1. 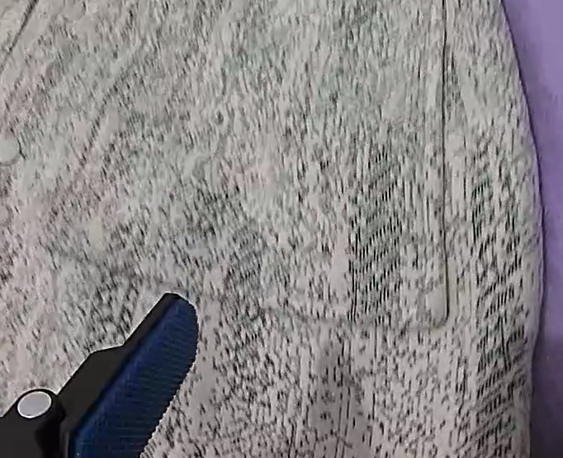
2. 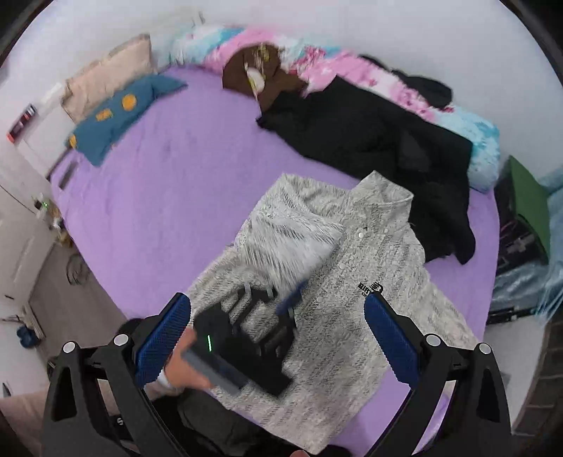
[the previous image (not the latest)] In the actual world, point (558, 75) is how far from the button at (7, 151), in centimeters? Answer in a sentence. Going straight from point (558, 75) to the button at (7, 151) covers 29.7 centimeters.
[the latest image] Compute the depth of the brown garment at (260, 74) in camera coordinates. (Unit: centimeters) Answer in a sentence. The range from the camera to the brown garment at (260, 74) is 75.9 centimeters.
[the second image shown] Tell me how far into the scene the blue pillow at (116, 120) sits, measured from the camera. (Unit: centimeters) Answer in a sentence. As far as I can tell, the blue pillow at (116, 120) is 72.7 centimeters from the camera.
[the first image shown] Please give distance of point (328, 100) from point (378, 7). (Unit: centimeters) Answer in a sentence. Point (328, 100) and point (378, 7) sit about 5.7 centimeters from each other.
